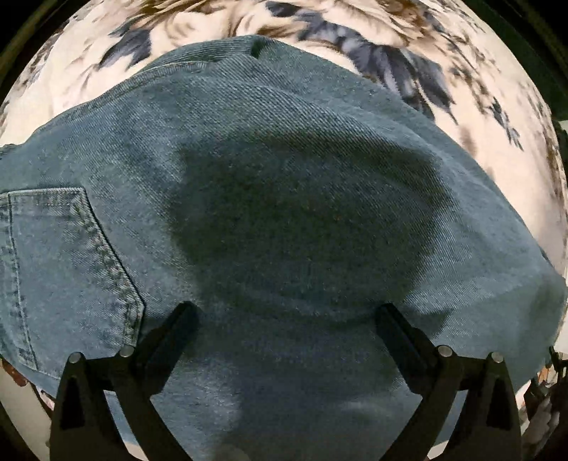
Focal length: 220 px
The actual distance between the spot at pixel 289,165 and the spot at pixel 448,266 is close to 3.9 inches.
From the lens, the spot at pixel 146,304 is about 3.7 inches away.
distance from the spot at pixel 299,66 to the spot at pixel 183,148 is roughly 2.6 inches
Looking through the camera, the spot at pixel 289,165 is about 3.2 inches away.
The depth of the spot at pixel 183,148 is 3.2 inches.
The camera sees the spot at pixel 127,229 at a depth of 3.4 inches.
